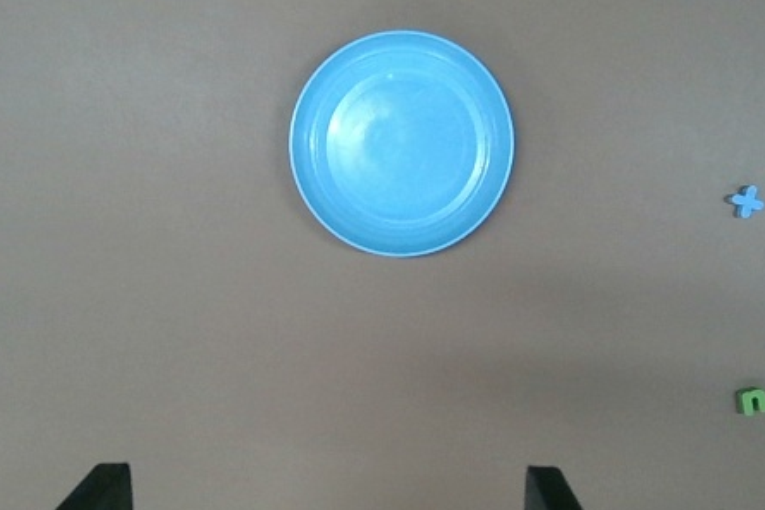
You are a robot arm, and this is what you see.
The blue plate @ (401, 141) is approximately 197mm in width.
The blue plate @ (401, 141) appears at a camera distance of 610mm.
